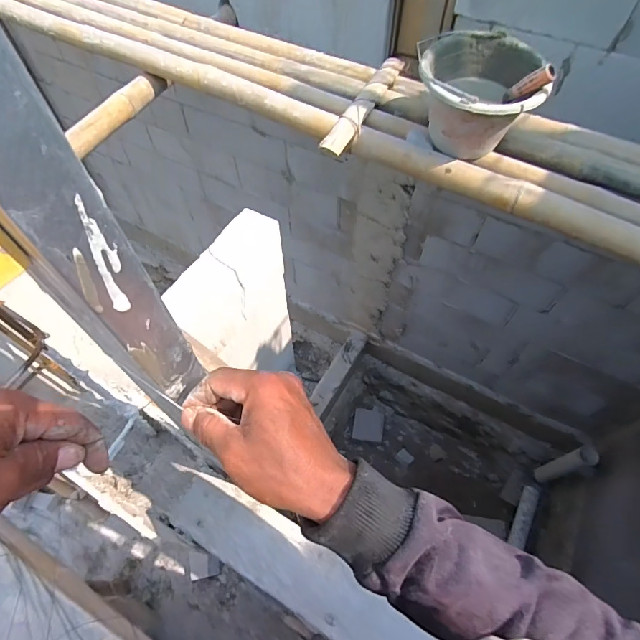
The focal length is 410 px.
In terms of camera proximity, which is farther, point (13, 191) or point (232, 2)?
point (232, 2)

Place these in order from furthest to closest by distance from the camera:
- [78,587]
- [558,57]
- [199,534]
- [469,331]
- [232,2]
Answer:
[469,331], [232,2], [558,57], [199,534], [78,587]

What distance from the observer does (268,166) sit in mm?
2078

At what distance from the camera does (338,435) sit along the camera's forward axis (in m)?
2.672

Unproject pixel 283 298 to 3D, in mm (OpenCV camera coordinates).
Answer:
(-111, -65, 1271)

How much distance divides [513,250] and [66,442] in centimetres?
173.2

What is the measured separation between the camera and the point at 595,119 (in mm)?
1198

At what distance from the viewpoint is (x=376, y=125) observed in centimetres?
101.3

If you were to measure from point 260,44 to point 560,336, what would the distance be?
66.32 inches

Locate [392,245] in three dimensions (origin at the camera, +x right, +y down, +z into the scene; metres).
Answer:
(0.354, -0.365, 2.017)

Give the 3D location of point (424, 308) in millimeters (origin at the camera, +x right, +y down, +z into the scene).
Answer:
(558, -59, 2215)

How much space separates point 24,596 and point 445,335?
2091mm

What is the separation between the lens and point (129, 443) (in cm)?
73.9

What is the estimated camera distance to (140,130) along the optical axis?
7.895ft

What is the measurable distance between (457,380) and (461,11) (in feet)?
5.939

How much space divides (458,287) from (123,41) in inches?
64.15

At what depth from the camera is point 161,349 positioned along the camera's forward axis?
28.2 cm

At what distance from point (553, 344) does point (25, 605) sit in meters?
2.046

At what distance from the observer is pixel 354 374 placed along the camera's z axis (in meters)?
2.723

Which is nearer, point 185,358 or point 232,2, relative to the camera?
point 185,358

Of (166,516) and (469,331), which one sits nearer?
(166,516)

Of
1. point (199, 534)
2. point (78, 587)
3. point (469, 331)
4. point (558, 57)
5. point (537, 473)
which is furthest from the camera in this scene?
point (537, 473)

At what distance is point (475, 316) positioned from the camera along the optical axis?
208.2cm
